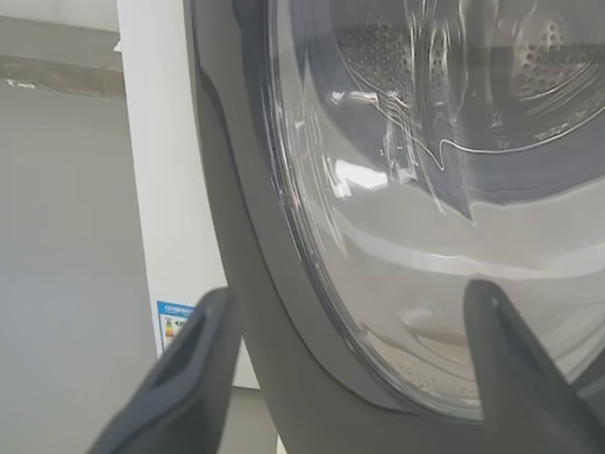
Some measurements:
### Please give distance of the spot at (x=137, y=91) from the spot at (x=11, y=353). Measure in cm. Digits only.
39.2

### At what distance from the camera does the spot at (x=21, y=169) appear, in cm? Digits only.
102.6

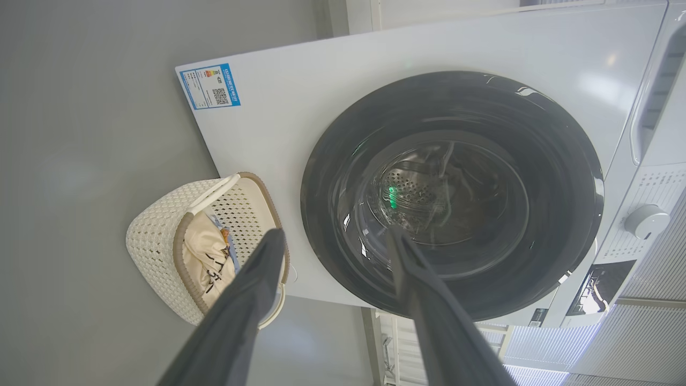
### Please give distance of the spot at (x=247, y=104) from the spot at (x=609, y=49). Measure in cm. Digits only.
49.2

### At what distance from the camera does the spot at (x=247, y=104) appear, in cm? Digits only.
44.7

